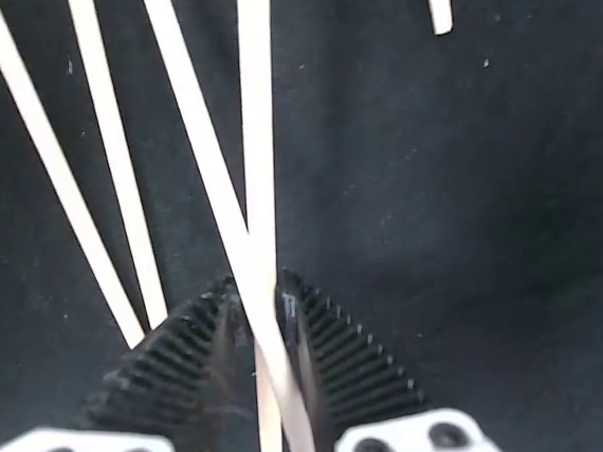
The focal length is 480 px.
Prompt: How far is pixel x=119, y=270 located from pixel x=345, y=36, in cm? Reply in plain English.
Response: Straight line: 10.0 cm.

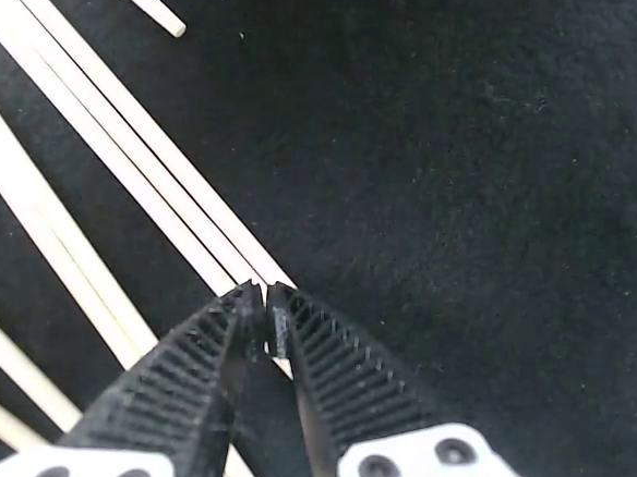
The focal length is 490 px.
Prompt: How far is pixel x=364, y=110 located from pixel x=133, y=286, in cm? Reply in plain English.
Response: Straight line: 8.4 cm.

